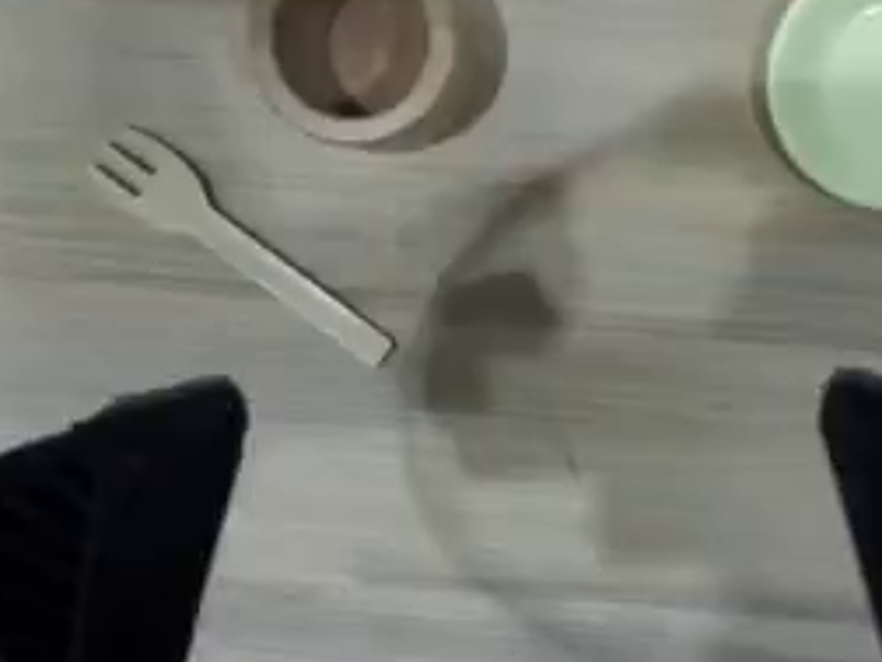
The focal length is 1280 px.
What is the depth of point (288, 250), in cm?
41.4
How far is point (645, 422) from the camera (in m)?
0.41
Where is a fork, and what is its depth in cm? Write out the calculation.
Position in the image: (145, 173)
Opposite edges: (105, 146), (387, 358)
Span in pixels = √((387 − 105)² + (358 − 146)²) = 353 px
Physical span ≈ 11.5 cm
Depth = focal length × physical span ÷ span in pixels = 1280 × 11.5 ÷ 353 = 41.7 cm
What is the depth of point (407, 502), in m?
0.42
